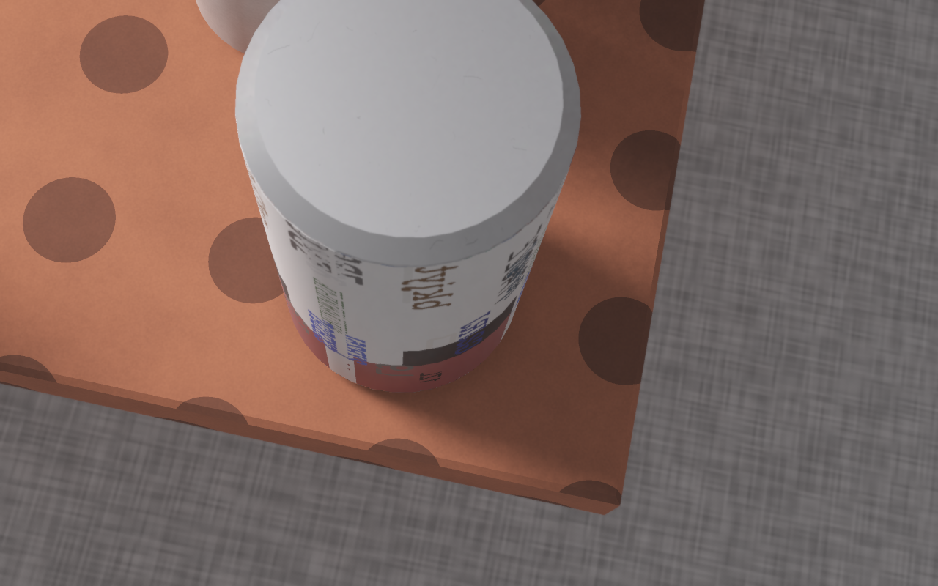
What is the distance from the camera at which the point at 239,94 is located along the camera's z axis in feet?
0.730

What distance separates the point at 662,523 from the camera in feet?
3.607

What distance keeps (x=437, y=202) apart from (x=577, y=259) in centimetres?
13.4

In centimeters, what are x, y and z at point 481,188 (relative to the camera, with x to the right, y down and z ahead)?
(0.2, -1.9, 21.7)

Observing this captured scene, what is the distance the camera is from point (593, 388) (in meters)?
0.333

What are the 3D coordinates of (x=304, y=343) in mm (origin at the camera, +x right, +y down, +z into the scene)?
(-46, 14, 331)

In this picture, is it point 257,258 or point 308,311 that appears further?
point 257,258

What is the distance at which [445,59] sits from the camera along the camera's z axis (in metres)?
0.224

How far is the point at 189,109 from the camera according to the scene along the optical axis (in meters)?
0.349

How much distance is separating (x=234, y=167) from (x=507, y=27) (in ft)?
0.463

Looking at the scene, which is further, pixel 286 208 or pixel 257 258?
pixel 257 258

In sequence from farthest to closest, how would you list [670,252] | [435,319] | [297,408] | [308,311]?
[670,252] → [297,408] → [308,311] → [435,319]

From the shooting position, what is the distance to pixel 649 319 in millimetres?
342

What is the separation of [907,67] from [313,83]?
3.819 ft

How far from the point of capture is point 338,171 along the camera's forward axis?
0.216 meters

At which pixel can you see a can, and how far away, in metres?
(406, 173), 0.217 metres

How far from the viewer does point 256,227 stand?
0.340 metres

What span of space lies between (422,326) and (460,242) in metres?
0.046
